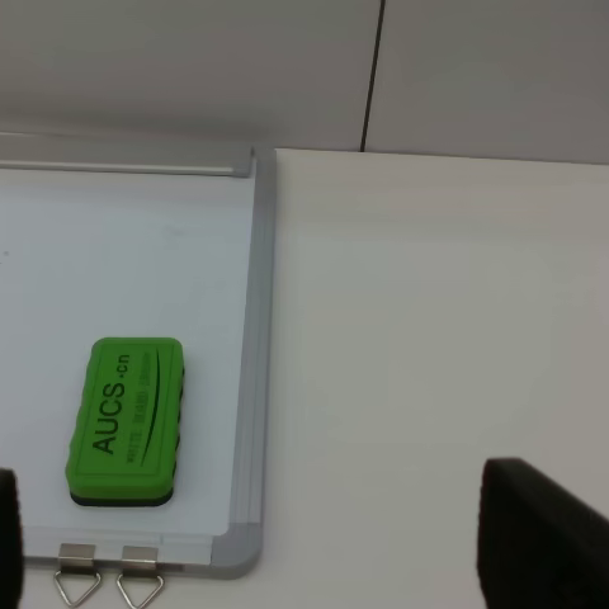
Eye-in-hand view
I'd like to know the width of the eraser. A rough figure will do. Tell me briefly.
Answer:
Something like 6 cm.
What's the z-distance of the eraser from the camera? A rough figure will do. Tell me briefly.
Answer:
Close to 44 cm.
